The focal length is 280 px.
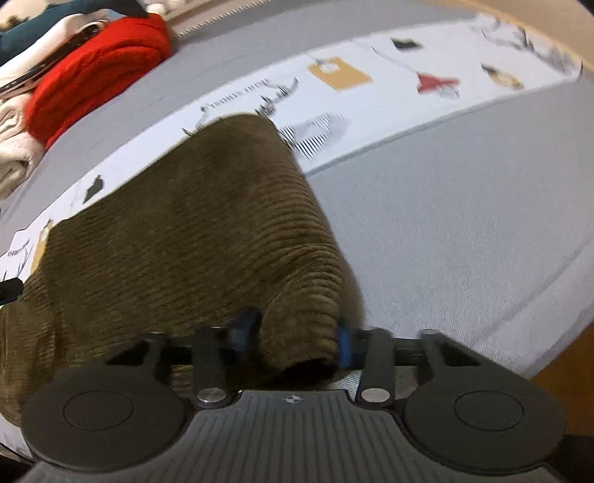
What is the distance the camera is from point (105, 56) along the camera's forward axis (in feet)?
1.76

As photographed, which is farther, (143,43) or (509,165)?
(143,43)

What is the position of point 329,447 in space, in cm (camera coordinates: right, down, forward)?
(0.7, 3.7, 4.3)

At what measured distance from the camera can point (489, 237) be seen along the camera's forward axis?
0.17 metres

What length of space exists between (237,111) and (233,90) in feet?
0.27

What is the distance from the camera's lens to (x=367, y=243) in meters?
0.20

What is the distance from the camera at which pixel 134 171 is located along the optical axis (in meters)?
0.35

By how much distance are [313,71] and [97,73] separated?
742 mm

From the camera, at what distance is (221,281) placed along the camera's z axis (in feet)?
0.51

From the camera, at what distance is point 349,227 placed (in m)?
0.21

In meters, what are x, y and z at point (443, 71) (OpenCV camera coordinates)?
(0.206, -0.249, 0.286)

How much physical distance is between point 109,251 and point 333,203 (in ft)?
0.68

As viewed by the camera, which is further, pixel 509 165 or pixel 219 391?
pixel 509 165

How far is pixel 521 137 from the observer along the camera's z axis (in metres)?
0.20

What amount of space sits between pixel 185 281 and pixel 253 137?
0.12m

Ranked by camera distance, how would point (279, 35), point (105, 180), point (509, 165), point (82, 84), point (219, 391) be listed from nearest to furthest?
point (219, 391)
point (509, 165)
point (105, 180)
point (279, 35)
point (82, 84)

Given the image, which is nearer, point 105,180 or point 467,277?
point 467,277

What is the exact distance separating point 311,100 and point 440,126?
0.16 meters

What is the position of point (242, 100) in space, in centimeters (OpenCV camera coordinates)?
(-7.5, -22.0, 36.0)

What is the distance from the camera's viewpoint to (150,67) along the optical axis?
2.143 feet

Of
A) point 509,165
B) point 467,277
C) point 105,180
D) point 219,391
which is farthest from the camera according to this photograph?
point 105,180

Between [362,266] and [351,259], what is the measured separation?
0.01m

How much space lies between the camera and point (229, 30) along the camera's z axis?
0.66 meters
